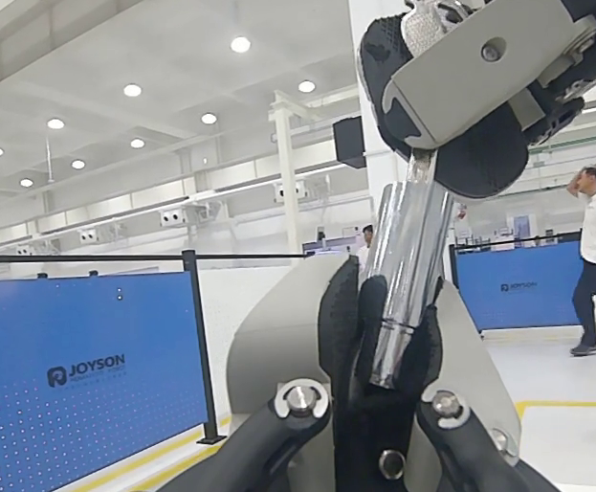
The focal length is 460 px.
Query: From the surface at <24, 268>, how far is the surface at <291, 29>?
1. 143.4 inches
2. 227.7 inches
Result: 1
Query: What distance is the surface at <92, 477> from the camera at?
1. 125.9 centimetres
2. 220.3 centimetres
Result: 2
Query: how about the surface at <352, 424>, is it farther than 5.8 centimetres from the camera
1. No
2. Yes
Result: 2
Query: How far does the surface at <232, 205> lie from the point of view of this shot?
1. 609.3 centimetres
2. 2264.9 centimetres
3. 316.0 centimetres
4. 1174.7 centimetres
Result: 1
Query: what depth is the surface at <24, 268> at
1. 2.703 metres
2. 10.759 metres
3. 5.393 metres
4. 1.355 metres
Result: 1
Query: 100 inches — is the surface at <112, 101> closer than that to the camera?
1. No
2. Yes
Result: 1
